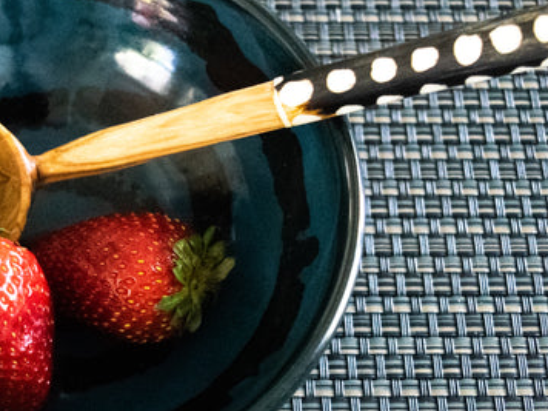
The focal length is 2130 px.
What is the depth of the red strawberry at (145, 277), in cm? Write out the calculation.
Edge pixels: (38, 260), (234, 260)
Physical span ≈ 5.0 cm
Apparent span = 234 − 38 = 196 px
Depth = focal length × physical span ÷ apparent span = 2130 × 5.0 ÷ 196 = 54.3 cm
